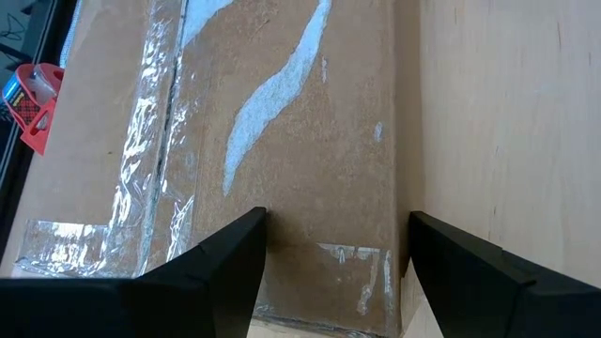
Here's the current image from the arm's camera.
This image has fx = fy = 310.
[request] Can you tell if point (x=364, y=84) is closer to the camera than point (x=453, y=171)? Answer in JSON.
[reply] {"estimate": true}
[request] Give me the depth of point (x=391, y=244). [centimeters] Answer in JSON.
[reply] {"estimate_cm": 8.7}
[request] Let me know the depth of point (x=361, y=143). [centimeters] Answer in JSON.
[reply] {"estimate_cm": 9.5}
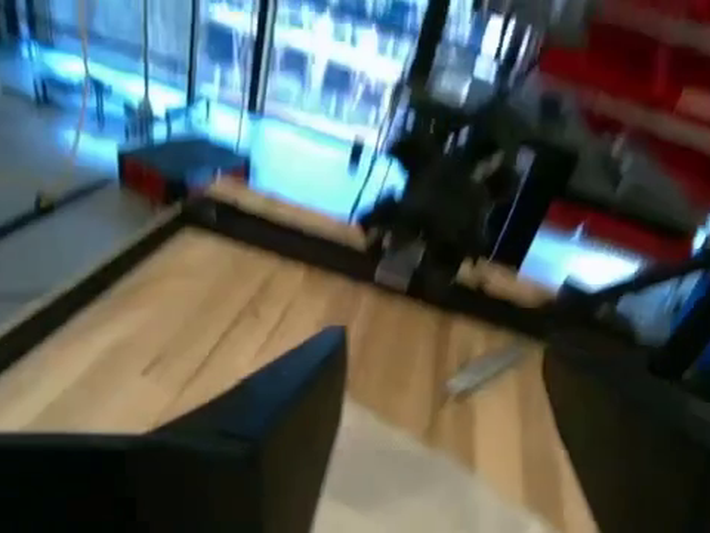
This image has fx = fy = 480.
[request] Can you tell if point (x=76, y=24) is closer to the camera than point (x=654, y=184)? Answer in JSON.
[reply] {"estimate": false}
[request] Give me the depth of point (x=332, y=107). [centimeters] Answer in JSON.
[reply] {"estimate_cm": 323.4}
[request] Let me know the depth of point (x=326, y=105). [centimeters] Answer in JSON.
[reply] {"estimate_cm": 323.7}
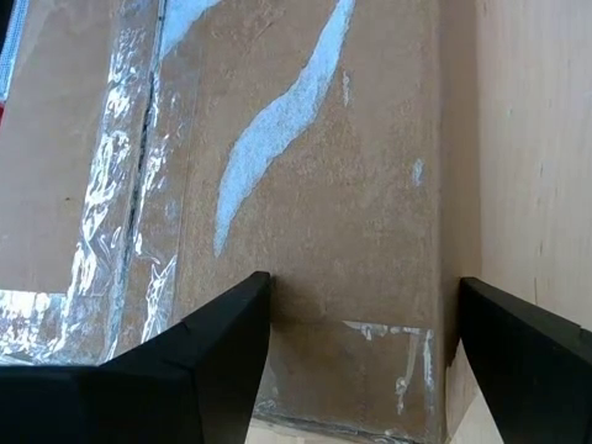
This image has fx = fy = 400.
[request] Can you tell if point (x=558, y=396) is closer to the camera than point (x=136, y=281)? Answer in JSON.
[reply] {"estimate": true}
[request] Give me the depth of point (x=502, y=385). [centimeters] Answer in JSON.
[reply] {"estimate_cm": 7.7}
[request] Let me know the depth of point (x=146, y=338). [centimeters] Answer in JSON.
[reply] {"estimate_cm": 12.5}
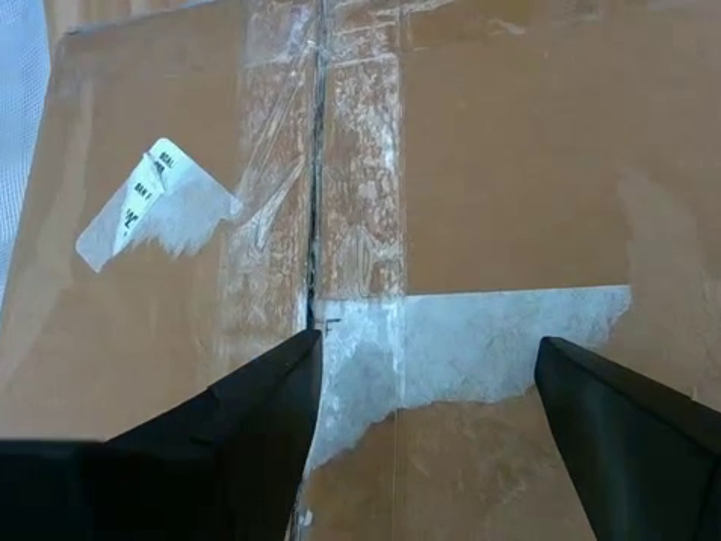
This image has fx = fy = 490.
[request] Can you tell if point (x=213, y=516) is closer to the camera than point (x=111, y=404)? Answer in JSON.
[reply] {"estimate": true}
[request] Give me the depth of point (x=230, y=115). [centimeters] Answer in JSON.
[reply] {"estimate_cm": 14.9}
[request] Let me know the depth of point (x=606, y=487). [centimeters] Answer in JSON.
[reply] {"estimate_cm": 7.7}
